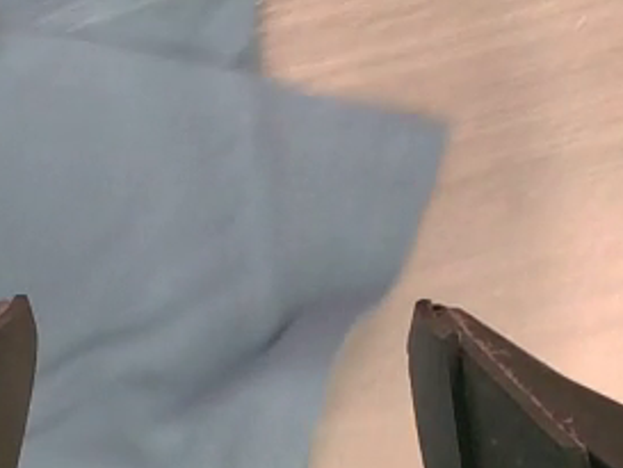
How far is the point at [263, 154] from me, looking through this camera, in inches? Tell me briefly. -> About 13.9in from the camera.
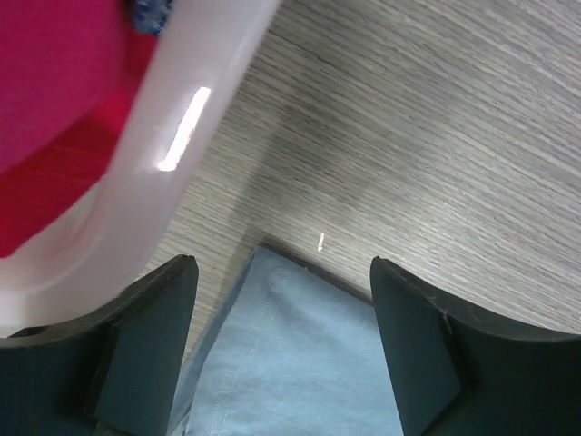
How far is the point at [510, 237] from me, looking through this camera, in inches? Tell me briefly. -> About 7.0in from the camera.
